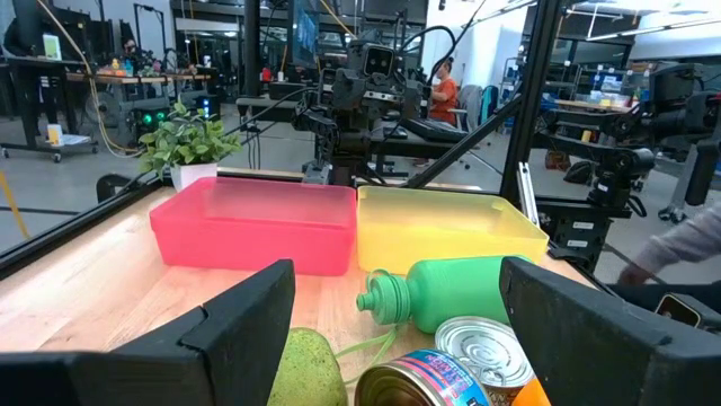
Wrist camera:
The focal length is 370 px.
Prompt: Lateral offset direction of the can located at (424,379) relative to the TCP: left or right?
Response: Right.

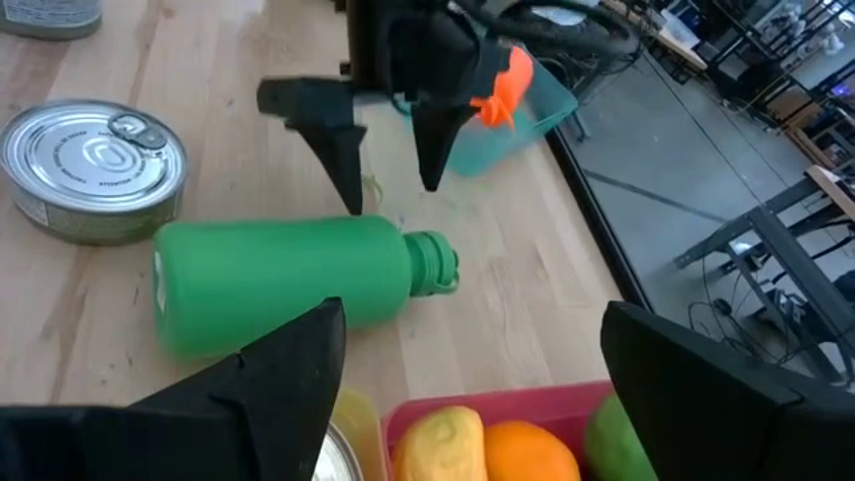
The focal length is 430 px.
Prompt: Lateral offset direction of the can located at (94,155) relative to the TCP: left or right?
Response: Left.

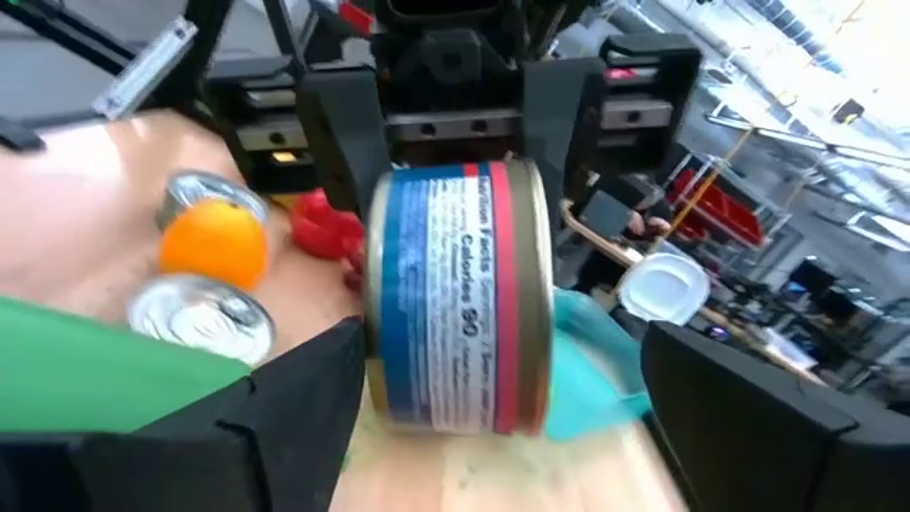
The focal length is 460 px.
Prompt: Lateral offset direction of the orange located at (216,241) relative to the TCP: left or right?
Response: Left.

